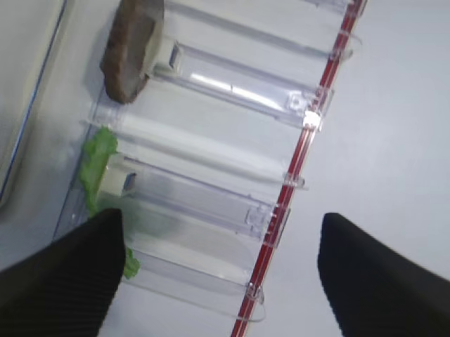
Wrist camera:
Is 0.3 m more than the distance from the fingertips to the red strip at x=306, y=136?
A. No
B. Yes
B

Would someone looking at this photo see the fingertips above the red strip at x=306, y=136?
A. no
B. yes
A

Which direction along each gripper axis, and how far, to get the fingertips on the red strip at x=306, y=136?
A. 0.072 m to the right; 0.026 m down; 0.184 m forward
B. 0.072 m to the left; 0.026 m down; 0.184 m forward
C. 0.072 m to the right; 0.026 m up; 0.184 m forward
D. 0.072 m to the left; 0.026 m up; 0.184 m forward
A

